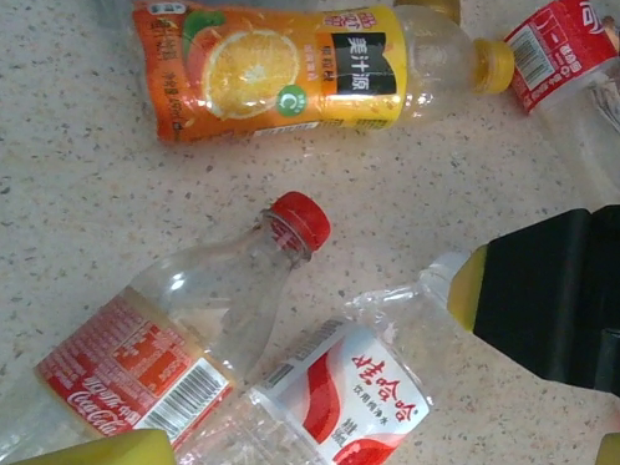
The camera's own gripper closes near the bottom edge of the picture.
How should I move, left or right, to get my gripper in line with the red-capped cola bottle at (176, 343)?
left
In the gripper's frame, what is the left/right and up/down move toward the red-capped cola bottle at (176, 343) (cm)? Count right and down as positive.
-7.7, 2.9
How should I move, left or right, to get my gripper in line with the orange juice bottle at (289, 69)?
left
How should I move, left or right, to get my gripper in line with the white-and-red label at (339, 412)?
left
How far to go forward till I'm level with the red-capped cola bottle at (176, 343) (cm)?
8.0
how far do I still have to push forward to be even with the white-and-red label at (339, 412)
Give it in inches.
3.2
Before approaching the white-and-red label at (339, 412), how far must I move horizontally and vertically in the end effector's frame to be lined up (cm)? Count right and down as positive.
-1.7, 6.2
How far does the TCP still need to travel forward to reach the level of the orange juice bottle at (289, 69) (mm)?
173
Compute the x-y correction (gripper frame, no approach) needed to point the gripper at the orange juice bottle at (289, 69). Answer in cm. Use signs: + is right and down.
-4.4, -5.8
